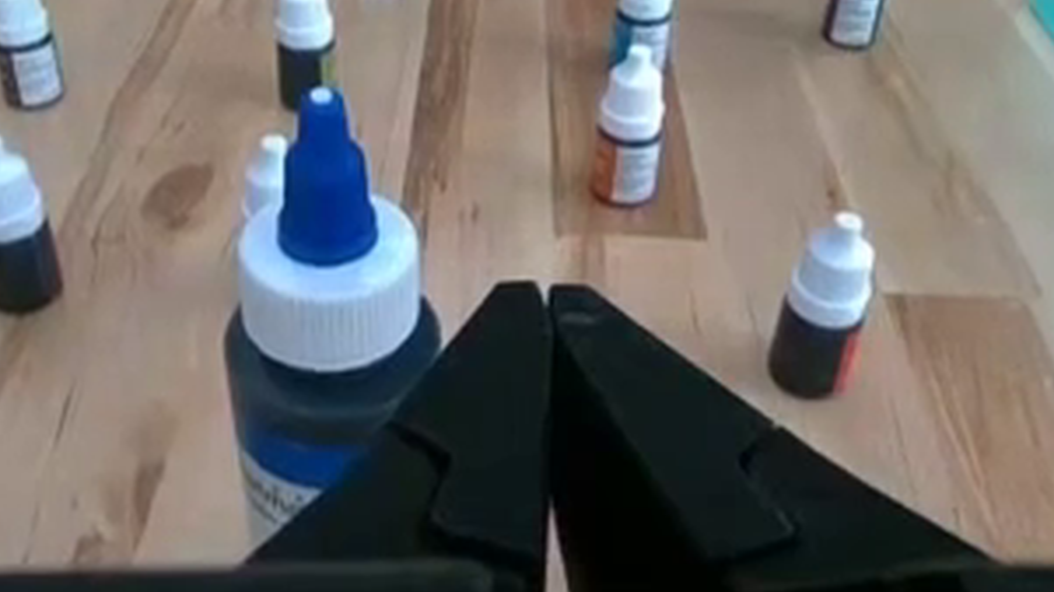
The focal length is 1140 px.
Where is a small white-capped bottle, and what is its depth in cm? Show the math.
Position in the image: (625, 162)
Endpoints: (621, 205), (640, 45)
Apparent size = sqrt((640 - 621)^2 + (205 - 45)^2) = 161 px
Actual size: about 4.7 cm
Depth = focal length * actual size / apparent size = 1140 * 4.7 / 161 = 33.3 cm
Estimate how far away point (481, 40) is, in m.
0.416
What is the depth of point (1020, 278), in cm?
31.3
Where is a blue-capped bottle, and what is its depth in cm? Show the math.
Position in the image: (337, 334)
Endpoints: (234, 323), (418, 296)
Apparent size = sqrt((418 - 234)^2 + (323 - 296)^2) = 186 px
Actual size: about 2.8 cm
Depth = focal length * actual size / apparent size = 1140 * 2.8 / 186 = 17.2 cm
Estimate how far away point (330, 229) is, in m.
0.167
